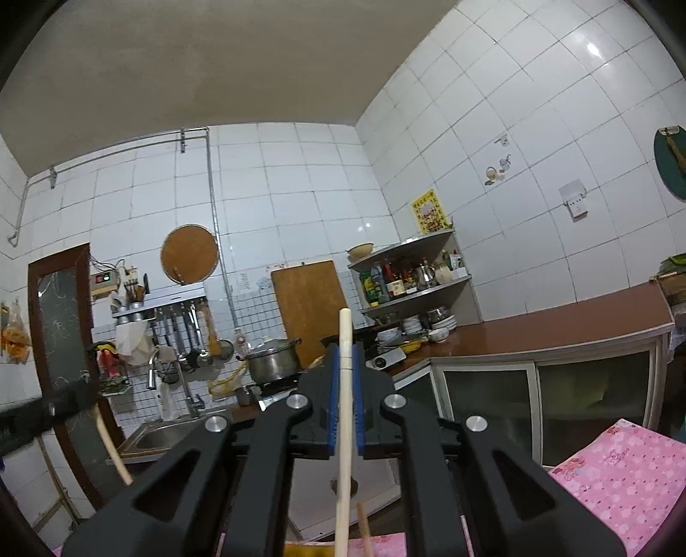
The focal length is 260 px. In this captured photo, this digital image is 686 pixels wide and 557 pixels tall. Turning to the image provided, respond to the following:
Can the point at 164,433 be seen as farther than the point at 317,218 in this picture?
No

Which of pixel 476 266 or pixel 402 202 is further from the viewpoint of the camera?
pixel 402 202

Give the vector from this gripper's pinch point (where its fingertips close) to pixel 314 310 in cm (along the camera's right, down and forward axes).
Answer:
(-17.9, 14.1, 148.4)

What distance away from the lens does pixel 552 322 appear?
873 mm

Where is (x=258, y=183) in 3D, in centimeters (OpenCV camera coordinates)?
(-59.1, -68.4, 168.0)

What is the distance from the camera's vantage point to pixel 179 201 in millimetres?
1410

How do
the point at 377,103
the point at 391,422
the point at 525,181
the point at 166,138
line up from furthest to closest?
the point at 377,103
the point at 166,138
the point at 525,181
the point at 391,422

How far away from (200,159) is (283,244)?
0.90 m

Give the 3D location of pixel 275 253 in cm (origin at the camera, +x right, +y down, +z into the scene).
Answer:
(-42.5, -17.7, 161.9)

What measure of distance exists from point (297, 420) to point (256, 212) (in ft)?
5.65

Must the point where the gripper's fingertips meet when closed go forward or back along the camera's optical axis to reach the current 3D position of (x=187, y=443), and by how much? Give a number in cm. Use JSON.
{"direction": "back", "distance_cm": 7.6}

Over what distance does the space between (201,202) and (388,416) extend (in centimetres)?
177.0

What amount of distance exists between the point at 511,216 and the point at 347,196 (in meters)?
1.21

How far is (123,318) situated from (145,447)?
2.342ft

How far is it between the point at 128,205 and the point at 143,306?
71.4 cm

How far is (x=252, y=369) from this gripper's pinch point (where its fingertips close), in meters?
1.10

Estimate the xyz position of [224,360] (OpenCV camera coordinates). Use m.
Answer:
(-0.663, 0.441, 1.314)

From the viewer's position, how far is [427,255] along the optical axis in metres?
1.72

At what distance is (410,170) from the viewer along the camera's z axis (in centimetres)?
180.1

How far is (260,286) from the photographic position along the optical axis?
1.53 m

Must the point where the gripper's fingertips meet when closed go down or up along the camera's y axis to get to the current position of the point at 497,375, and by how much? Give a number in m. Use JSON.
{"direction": "down", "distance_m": 0.338}

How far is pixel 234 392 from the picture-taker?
127.8 cm

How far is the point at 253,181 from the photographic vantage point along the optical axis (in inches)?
65.65

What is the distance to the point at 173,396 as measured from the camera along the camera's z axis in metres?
1.13

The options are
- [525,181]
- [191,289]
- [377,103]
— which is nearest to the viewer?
[525,181]

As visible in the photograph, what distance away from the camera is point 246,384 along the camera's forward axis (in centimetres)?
131.7

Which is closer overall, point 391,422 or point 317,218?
point 391,422
